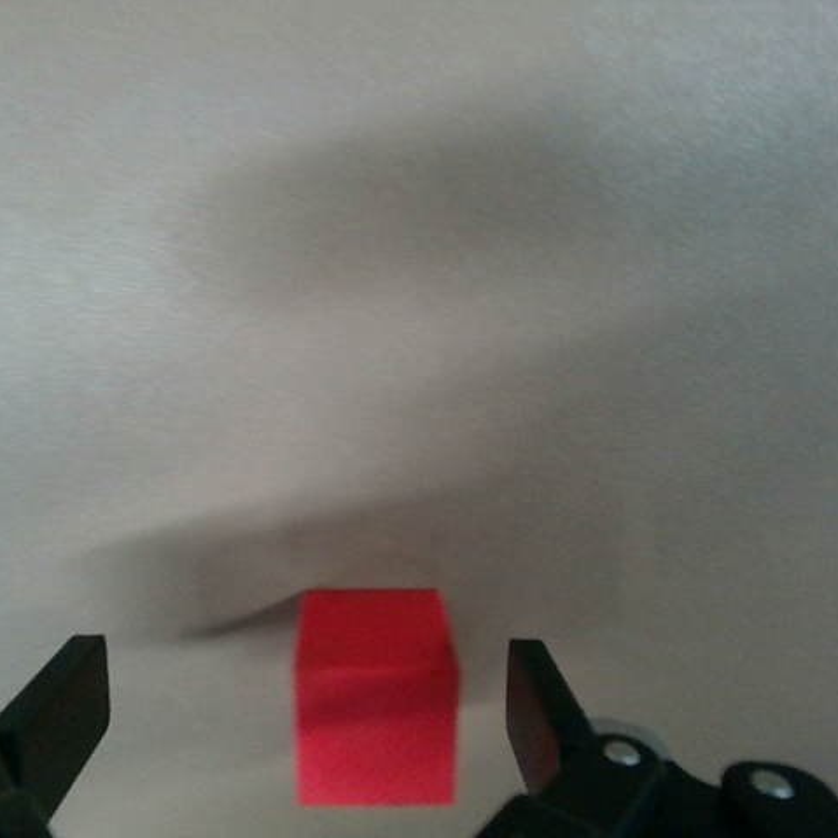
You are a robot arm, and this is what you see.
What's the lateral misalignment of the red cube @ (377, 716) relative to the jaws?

Right: 16 mm

